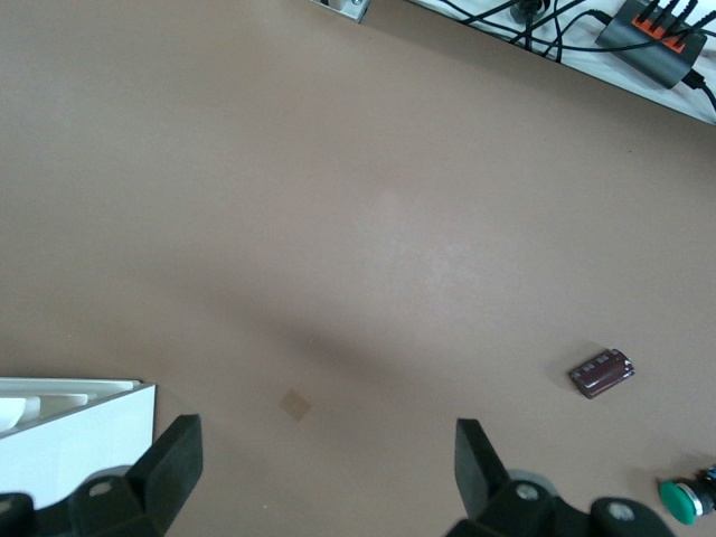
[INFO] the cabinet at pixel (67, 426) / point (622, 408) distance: 20 in
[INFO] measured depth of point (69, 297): 19 in
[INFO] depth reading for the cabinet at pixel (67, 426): 14 in
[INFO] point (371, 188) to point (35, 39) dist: 17 in
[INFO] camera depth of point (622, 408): 18 in
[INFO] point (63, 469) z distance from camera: 14 in
